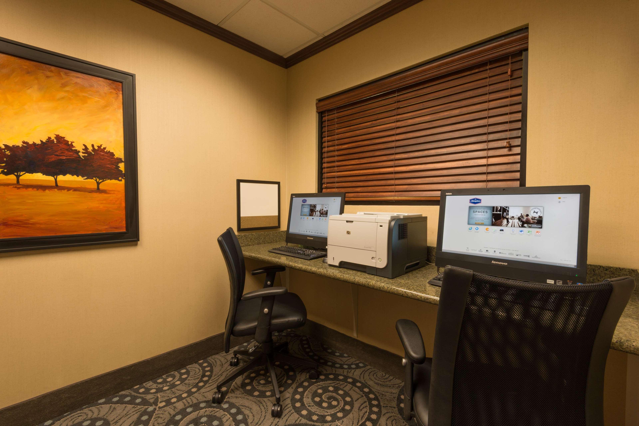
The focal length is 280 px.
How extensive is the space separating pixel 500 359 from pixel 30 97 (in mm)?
2448

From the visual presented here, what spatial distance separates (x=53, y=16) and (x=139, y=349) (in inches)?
83.5

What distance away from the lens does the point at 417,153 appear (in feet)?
6.49

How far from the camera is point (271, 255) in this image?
81.5 inches

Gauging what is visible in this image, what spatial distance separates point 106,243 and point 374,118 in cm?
210

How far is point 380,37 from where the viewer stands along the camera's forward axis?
209 cm

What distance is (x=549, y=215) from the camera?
124cm

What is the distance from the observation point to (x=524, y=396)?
77cm

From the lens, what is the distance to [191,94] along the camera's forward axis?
7.00 ft

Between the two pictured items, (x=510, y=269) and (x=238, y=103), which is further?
(x=238, y=103)

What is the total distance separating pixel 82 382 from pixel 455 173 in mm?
2681

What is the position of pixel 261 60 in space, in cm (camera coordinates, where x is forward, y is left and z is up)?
(260, 55, 144)

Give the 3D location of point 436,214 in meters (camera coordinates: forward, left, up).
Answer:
(1.88, -0.80, -0.01)

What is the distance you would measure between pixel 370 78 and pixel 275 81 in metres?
1.05

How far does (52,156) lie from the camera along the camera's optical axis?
157 centimetres

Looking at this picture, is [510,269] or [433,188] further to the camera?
[433,188]

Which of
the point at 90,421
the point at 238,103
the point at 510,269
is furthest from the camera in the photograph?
the point at 238,103

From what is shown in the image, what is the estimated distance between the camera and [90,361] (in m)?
1.72

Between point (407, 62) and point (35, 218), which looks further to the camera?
point (407, 62)

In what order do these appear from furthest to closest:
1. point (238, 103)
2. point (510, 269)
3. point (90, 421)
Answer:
point (238, 103), point (90, 421), point (510, 269)

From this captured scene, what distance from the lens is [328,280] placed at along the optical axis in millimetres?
2469

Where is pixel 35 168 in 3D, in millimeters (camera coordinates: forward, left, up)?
(1522, 1570, 247)

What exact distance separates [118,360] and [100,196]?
108 cm
